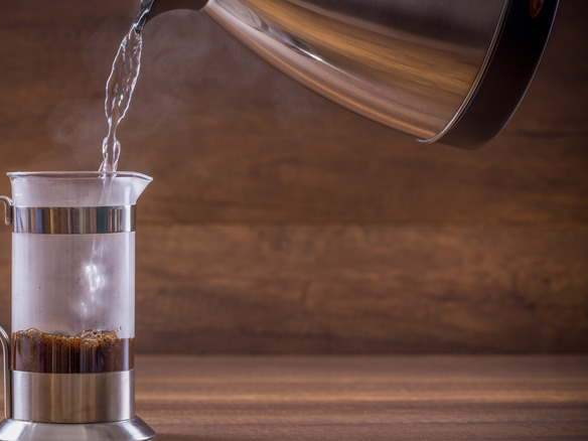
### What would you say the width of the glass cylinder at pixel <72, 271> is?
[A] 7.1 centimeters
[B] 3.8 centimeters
[A] 7.1 centimeters

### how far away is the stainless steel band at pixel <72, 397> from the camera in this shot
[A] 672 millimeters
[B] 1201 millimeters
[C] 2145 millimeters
[A] 672 millimeters

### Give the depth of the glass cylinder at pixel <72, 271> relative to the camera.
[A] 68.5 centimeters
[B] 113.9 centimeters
[A] 68.5 centimeters

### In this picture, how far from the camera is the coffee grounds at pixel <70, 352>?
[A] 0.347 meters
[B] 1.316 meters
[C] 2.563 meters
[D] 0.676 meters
[D] 0.676 meters

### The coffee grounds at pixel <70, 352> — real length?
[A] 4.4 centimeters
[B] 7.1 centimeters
[B] 7.1 centimeters

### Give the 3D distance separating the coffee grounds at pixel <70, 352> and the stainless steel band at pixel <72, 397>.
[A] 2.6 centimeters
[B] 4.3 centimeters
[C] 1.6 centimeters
[A] 2.6 centimeters

